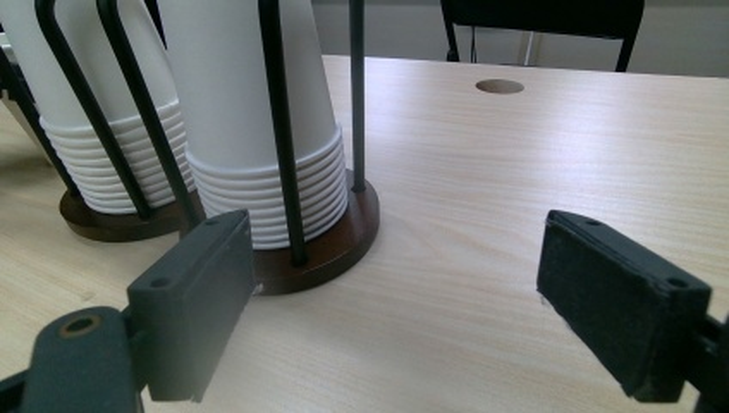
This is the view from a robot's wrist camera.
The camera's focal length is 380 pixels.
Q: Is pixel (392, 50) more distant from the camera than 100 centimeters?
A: Yes
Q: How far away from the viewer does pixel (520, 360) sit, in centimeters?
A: 13.9
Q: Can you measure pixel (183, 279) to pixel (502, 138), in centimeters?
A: 27.3
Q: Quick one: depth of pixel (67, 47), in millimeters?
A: 157
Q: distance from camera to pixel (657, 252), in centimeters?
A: 18.2
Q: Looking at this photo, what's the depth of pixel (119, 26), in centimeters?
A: 14.0
